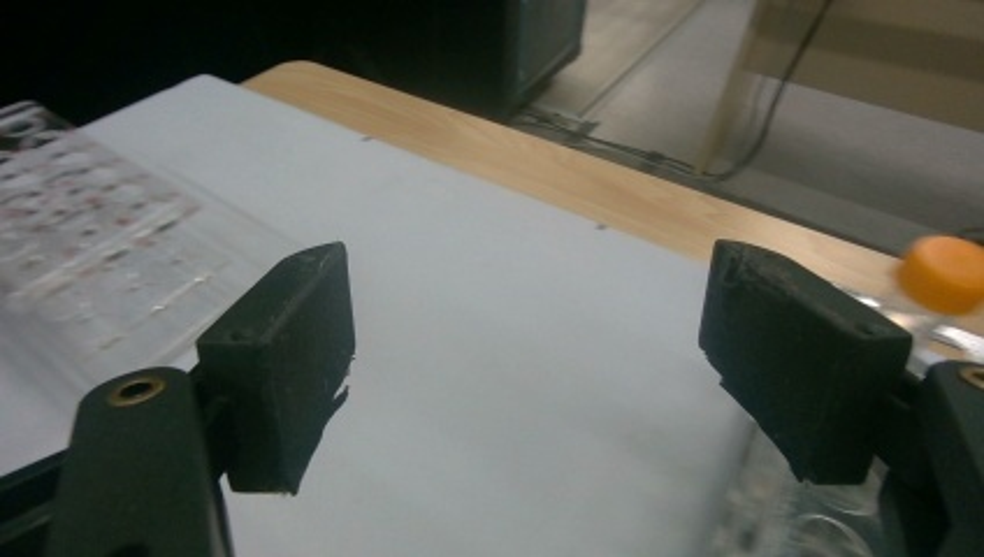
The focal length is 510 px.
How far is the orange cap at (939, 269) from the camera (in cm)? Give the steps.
Actual size ≈ 2.0 cm
Edges: (939, 237), (939, 312)
Size in pixels = 312 - 237 = 75 px
Distance from the camera = focal length * actual size / size in pixels = 510 * 2.0 / 75 = 13.6 cm
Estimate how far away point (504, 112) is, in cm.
158.2
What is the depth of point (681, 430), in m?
0.235
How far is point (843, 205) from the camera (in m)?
1.474
